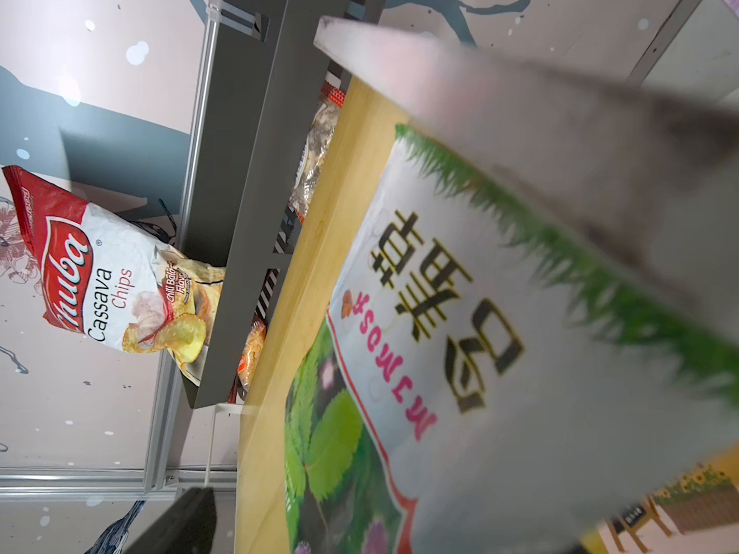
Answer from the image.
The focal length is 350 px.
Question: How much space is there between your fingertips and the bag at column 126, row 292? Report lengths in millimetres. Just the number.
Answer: 349

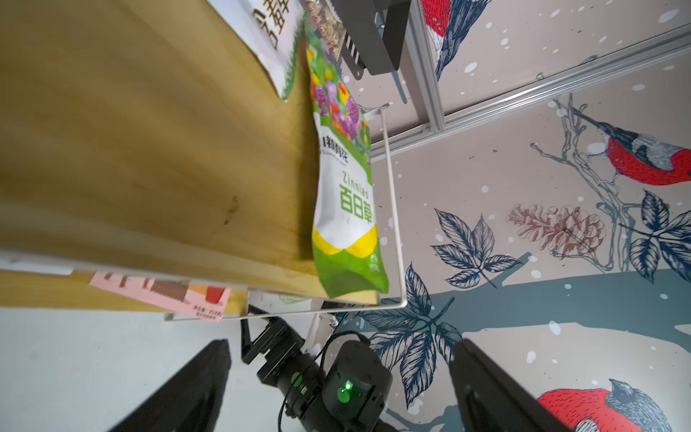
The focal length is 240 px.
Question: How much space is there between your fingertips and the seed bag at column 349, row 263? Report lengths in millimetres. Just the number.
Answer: 71

